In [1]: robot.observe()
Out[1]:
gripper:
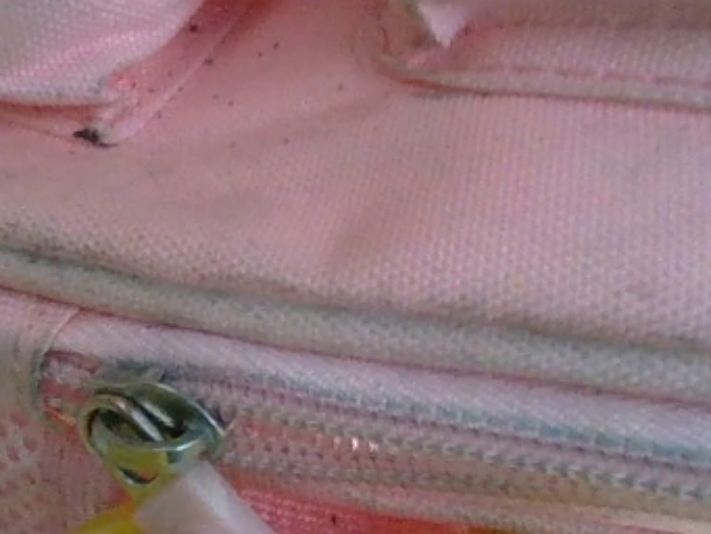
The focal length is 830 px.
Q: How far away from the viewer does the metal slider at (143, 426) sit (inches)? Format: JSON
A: {"answer_in": 3.2}
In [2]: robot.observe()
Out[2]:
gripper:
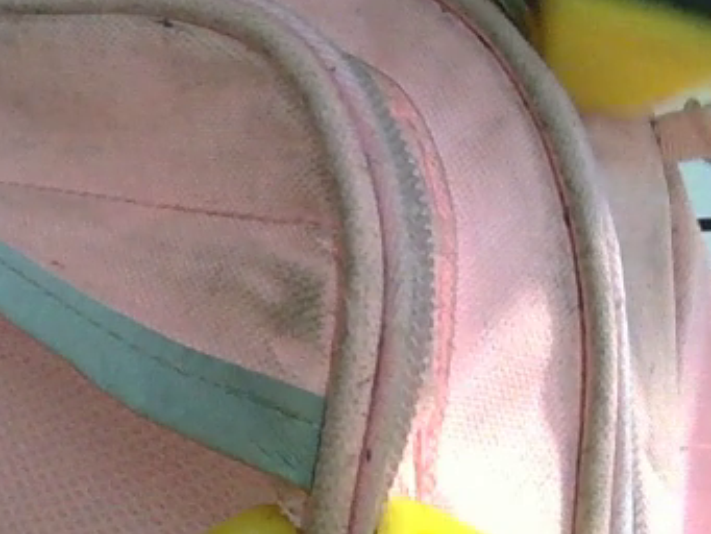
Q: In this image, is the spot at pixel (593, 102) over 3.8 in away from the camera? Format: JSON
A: {"answer": true}
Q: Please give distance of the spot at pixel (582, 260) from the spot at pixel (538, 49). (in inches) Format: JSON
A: {"answer_in": 1.5}
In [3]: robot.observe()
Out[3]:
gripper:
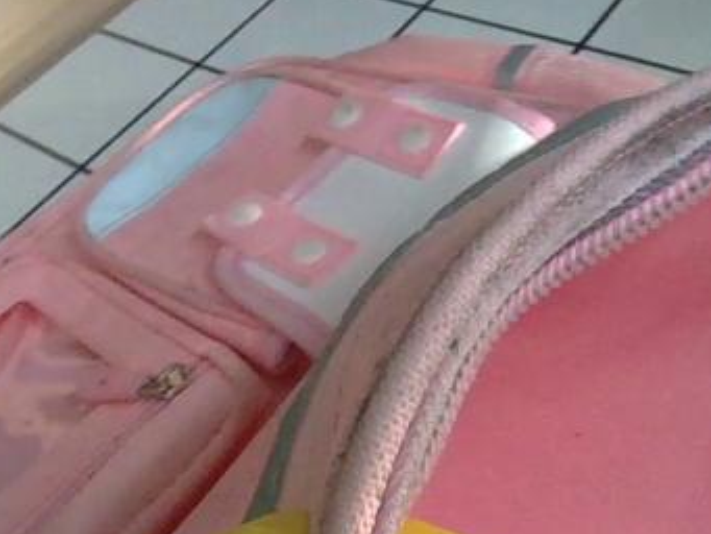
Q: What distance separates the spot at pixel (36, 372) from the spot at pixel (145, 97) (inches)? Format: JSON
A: {"answer_in": 10.4}
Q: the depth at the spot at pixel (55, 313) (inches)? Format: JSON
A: {"answer_in": 11.0}
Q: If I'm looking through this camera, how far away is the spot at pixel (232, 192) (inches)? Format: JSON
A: {"answer_in": 11.9}
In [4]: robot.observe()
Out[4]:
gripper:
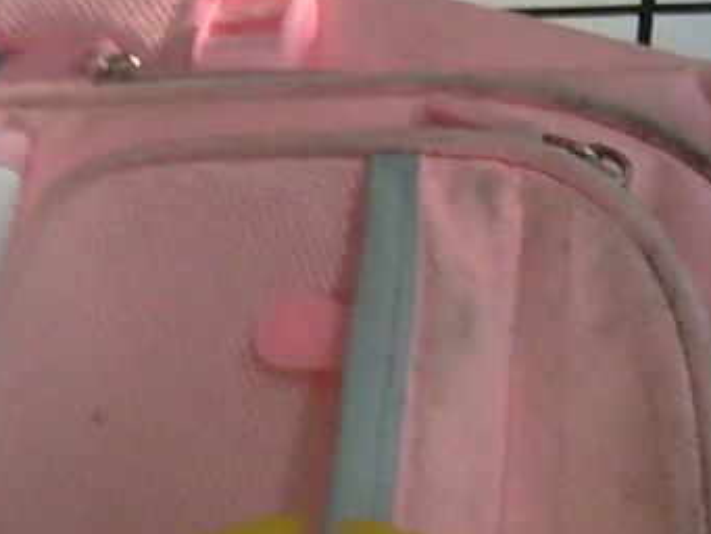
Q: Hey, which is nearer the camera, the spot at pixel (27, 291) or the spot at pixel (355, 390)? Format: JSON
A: {"answer": "spot at pixel (355, 390)"}
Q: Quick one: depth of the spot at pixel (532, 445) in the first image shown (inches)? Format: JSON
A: {"answer_in": 3.1}
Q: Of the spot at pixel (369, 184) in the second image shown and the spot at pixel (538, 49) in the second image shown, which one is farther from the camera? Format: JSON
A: {"answer": "spot at pixel (538, 49) in the second image shown"}
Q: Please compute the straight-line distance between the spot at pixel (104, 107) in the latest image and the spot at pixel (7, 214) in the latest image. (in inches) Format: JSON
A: {"answer_in": 1.5}
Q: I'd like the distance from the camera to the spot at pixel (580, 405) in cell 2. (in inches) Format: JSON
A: {"answer_in": 4.8}
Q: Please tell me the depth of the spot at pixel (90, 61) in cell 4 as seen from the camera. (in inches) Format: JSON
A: {"answer_in": 9.2}
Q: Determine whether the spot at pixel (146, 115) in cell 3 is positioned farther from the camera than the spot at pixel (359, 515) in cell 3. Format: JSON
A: {"answer": true}
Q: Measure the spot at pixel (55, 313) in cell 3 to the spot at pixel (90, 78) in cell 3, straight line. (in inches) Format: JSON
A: {"answer_in": 11.0}
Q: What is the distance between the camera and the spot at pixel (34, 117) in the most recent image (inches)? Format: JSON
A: {"answer_in": 8.3}
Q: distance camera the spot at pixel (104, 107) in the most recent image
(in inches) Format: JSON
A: {"answer_in": 8.2}
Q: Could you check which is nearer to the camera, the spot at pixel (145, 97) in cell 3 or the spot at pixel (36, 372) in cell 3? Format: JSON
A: {"answer": "spot at pixel (36, 372) in cell 3"}
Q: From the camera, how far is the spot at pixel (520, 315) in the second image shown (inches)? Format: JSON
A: {"answer_in": 4.8}
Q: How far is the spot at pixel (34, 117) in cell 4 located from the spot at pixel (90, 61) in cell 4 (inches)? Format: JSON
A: {"answer_in": 1.3}
